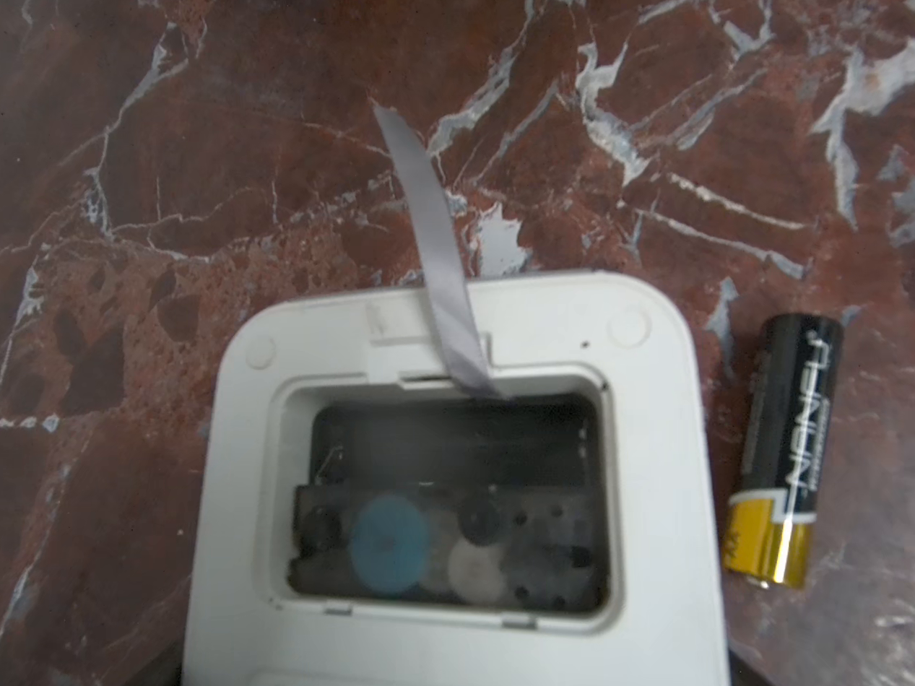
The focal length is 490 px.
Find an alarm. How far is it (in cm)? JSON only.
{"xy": [456, 677], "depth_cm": 7.0}
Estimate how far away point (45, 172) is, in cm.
18.1
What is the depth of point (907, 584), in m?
0.093
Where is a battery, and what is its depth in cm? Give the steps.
Location: (789, 443)
Endpoints: (759, 581), (806, 313)
Apparent size = √((806 − 759)² + (581 − 313)²) = 272 px
Real size ≈ 4.9 cm
Distance = focal length × real size ÷ apparent size = 490 × 4.9 ÷ 272 = 8.8 cm
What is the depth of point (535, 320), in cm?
8.0
